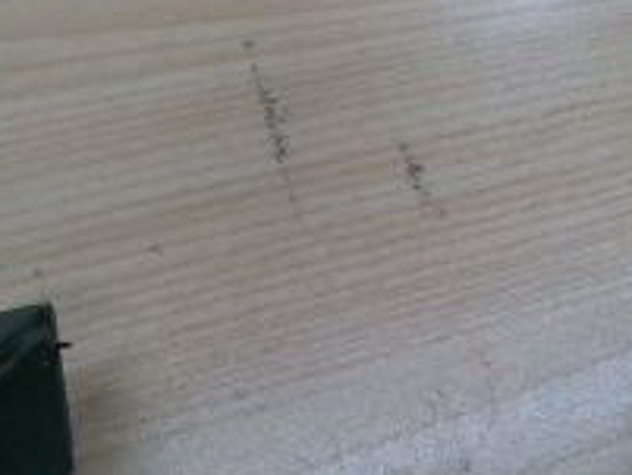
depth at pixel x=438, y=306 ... 4.2in
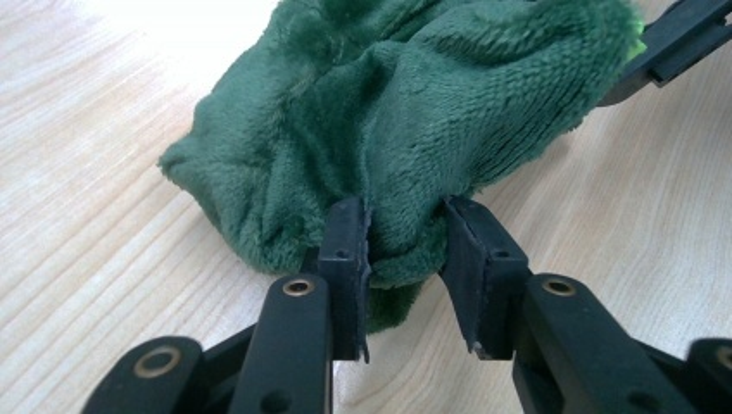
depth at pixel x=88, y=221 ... 6.4in
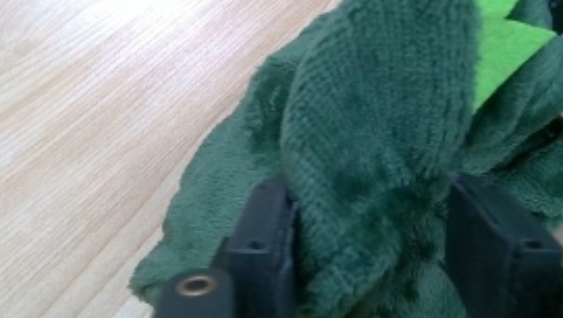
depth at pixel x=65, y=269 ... 7.0in
